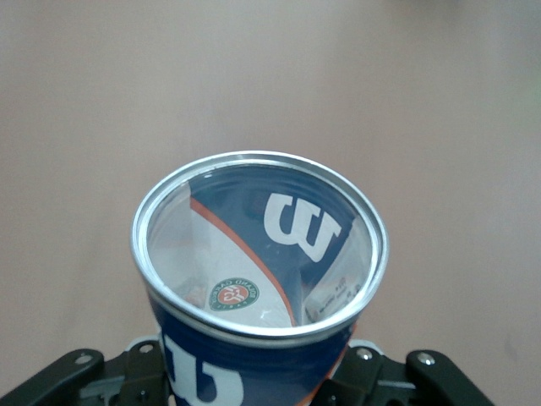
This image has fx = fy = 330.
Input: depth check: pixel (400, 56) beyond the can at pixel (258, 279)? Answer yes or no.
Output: yes
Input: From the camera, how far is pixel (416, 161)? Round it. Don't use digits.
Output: sixteen inches
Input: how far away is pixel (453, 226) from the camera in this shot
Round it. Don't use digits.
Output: fifteen inches
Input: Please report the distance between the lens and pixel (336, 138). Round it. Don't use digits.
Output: fifteen inches
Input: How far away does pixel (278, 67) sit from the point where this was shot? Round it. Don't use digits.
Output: fifteen inches
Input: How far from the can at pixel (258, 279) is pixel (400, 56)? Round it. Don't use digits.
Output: sixteen inches
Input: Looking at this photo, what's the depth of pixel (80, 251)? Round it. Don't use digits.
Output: eleven inches
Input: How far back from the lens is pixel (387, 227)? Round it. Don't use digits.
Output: fourteen inches
